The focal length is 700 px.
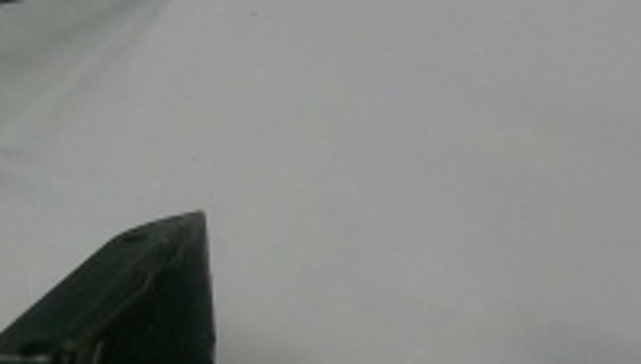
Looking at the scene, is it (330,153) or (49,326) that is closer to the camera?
(49,326)

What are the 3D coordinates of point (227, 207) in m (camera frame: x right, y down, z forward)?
(-0.022, 0.006, 0.175)

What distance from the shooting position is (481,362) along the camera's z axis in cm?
14.3

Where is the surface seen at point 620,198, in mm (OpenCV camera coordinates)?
(82, 4, 182)

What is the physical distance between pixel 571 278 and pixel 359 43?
10.9 centimetres

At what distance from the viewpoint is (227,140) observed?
0.635 ft

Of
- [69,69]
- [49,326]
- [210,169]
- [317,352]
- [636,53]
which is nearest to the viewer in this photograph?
[49,326]

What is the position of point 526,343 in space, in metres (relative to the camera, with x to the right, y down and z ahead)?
(0.045, 0.035, 0.147)

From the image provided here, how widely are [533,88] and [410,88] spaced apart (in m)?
0.040

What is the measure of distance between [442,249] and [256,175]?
5.2 cm

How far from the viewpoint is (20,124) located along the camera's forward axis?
19.4cm

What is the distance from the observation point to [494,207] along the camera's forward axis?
0.584 feet

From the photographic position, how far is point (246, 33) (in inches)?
9.16

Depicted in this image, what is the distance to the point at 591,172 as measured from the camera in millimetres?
190

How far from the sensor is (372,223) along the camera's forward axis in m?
0.173

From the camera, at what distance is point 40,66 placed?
214 mm

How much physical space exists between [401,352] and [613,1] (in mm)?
187

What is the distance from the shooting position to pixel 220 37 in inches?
9.08

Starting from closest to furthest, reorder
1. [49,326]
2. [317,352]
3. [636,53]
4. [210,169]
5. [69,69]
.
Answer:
[49,326]
[317,352]
[210,169]
[69,69]
[636,53]

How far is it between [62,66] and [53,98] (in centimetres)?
1.5

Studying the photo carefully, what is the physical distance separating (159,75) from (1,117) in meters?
0.043

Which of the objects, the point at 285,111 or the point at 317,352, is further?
the point at 285,111

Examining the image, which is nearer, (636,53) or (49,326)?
(49,326)
